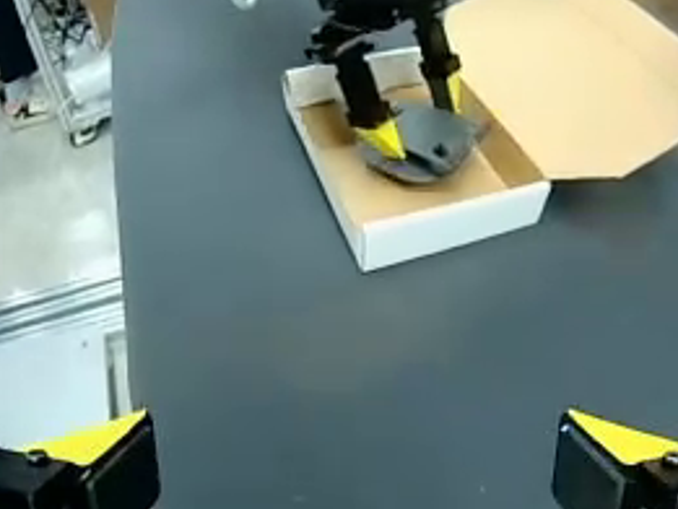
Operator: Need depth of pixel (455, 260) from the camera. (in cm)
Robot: 36.8 cm.
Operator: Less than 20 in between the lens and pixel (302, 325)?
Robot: Yep.
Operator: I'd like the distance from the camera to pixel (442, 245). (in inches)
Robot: 14.5 in.
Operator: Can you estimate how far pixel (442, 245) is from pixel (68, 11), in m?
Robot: 2.385 m.
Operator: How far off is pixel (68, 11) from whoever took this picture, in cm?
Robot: 206.5 cm.
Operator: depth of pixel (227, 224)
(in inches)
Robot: 15.7 in.
